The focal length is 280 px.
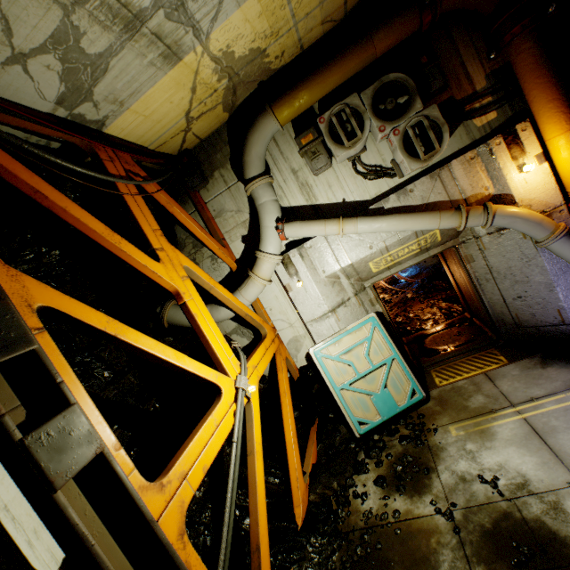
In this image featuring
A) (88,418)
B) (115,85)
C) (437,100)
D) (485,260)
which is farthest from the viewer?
(485,260)

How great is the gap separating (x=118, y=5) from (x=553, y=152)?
21.3ft

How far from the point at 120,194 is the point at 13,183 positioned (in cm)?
137

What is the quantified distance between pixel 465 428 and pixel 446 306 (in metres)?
4.87

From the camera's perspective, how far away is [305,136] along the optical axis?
5578mm

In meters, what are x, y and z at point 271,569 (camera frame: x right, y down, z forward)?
(-0.19, 3.90, 3.90)

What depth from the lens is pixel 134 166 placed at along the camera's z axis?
4.91m

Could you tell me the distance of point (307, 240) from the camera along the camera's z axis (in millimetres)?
6391

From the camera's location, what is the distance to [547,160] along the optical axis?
513 cm

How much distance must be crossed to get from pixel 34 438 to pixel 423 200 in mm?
6241

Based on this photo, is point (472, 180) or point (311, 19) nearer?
point (311, 19)

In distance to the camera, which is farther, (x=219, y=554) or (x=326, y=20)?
(x=326, y=20)

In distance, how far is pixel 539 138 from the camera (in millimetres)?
5090

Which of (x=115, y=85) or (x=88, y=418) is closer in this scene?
(x=88, y=418)

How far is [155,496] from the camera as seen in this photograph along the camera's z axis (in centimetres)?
273

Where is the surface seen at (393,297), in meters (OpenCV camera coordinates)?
(4.64, 0.55, 12.22)

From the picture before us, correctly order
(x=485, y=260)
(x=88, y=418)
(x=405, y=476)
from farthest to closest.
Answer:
(x=485, y=260) > (x=405, y=476) > (x=88, y=418)

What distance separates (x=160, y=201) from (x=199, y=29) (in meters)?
2.69

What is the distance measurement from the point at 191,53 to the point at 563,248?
21.3 feet

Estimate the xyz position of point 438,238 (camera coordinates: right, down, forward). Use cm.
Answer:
(316, -96, 586)

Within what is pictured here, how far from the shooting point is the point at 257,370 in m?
5.40

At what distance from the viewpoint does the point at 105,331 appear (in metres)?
3.06

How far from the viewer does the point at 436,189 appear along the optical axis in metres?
5.36
